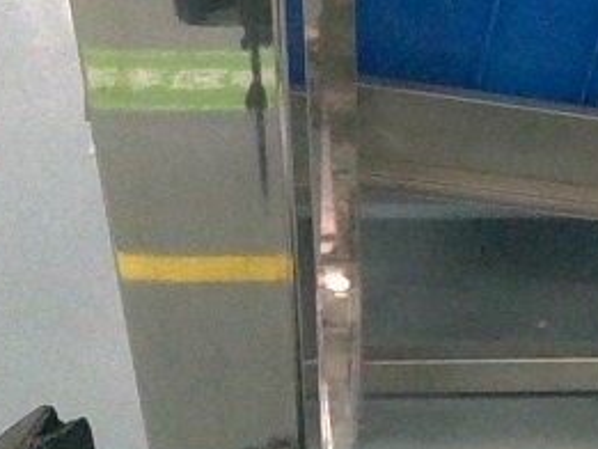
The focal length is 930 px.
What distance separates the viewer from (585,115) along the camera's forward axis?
2.684 ft

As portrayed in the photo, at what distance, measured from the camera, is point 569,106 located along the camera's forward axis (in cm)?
82.9

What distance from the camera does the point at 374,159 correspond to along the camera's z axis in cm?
86.2

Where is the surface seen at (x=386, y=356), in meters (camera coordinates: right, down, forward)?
(0.088, 0.133, 0.926)

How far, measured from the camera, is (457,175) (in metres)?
0.860

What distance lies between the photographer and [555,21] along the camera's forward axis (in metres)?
0.831

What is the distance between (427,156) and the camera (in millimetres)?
853

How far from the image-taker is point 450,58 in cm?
85.7

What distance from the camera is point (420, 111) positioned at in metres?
0.826

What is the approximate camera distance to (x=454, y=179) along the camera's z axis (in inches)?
33.93
